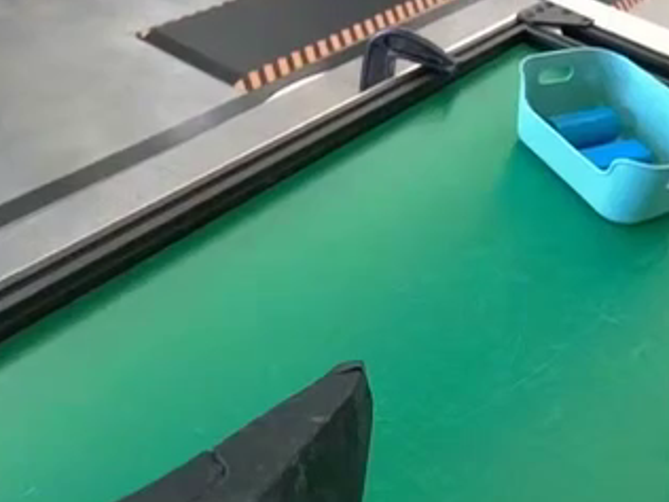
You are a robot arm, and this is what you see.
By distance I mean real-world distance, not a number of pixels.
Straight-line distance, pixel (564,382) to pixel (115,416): 9in.
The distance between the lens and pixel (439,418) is 14in.
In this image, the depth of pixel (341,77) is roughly 95in.
